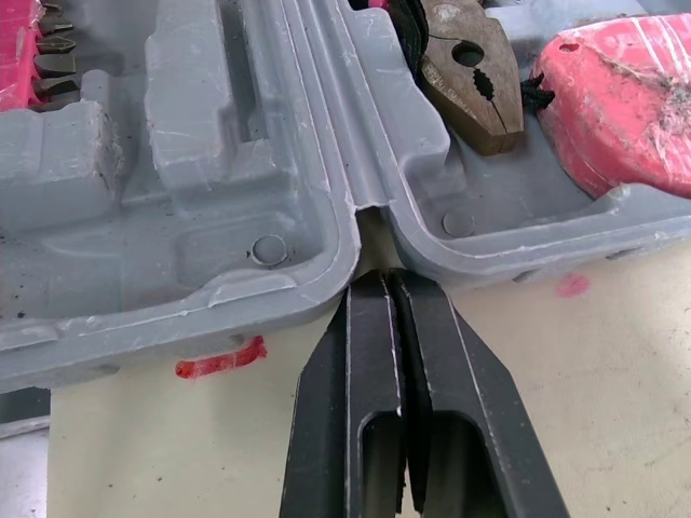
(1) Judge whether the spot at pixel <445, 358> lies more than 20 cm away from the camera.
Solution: no
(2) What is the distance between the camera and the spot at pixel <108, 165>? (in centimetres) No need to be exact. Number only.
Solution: 10
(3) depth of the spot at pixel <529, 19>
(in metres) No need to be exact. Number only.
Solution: 0.12
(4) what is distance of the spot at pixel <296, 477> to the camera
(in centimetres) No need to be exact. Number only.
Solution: 5
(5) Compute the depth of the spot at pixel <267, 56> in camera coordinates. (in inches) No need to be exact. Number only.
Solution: 4
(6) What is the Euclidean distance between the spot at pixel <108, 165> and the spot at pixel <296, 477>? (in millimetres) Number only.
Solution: 89
